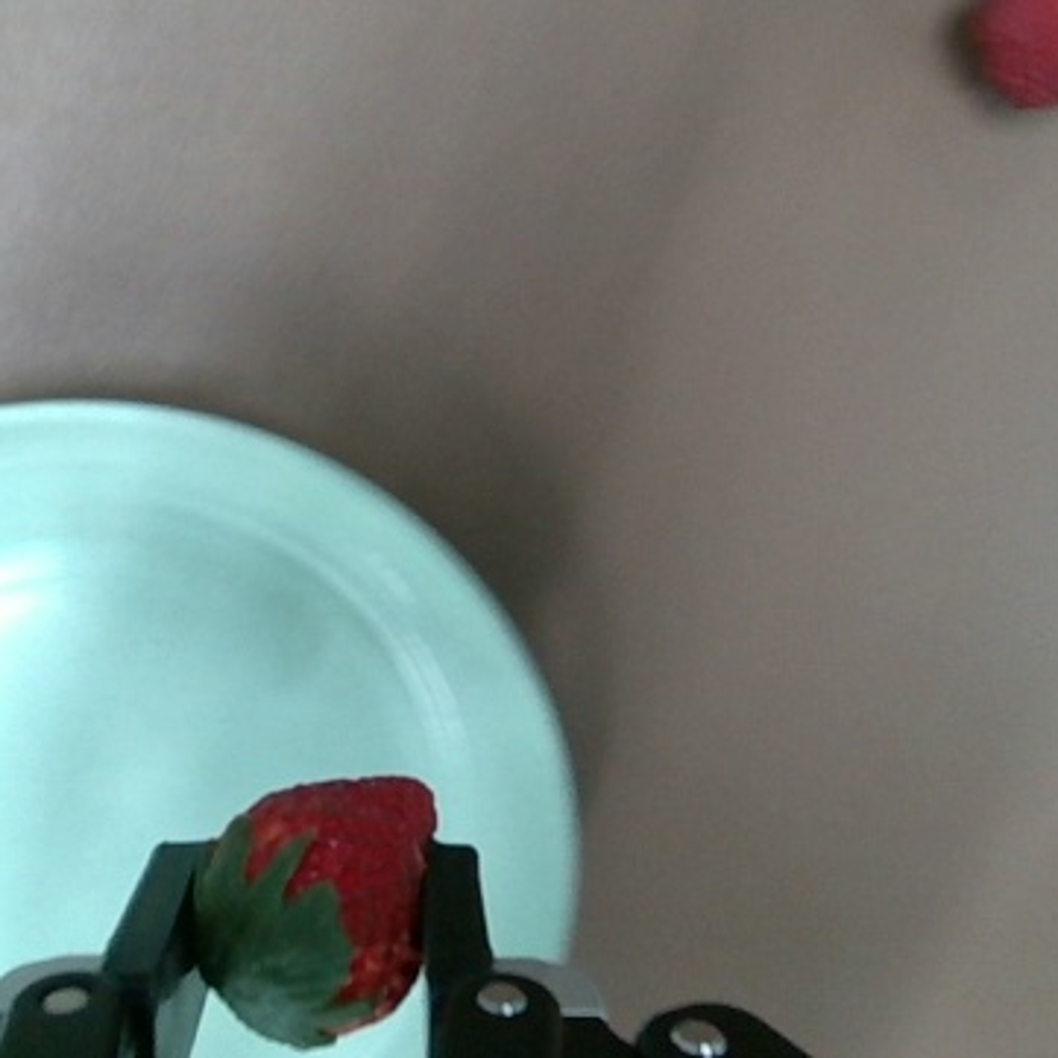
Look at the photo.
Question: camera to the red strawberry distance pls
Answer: 139 mm

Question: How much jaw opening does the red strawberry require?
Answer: 28 mm

